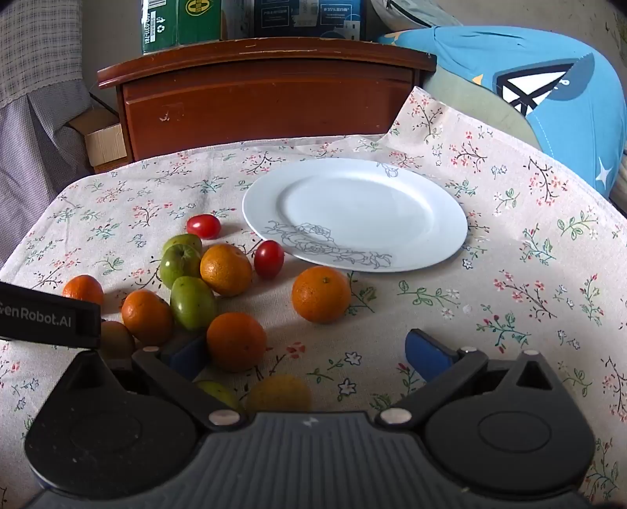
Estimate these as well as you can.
Seen from the camera, the empty white plate near (451, 219) lies at a depth of 24.2 cm.
The distance from the camera to the flowered tablecloth near (510, 219) is 25.5 cm.
From the camera's viewpoint, the closer of the orange near (236, 342) and pixel (245, 109) is the orange near (236, 342).
The z-distance from the camera to pixel (98, 254) is 21.8 cm.
The Euclidean distance from the flowered tablecloth near (510, 219) to the empty white plate near (451, 219) measures 8.5 cm.
The distance from the camera to pixel (487, 197) comes out to 28.8 cm.
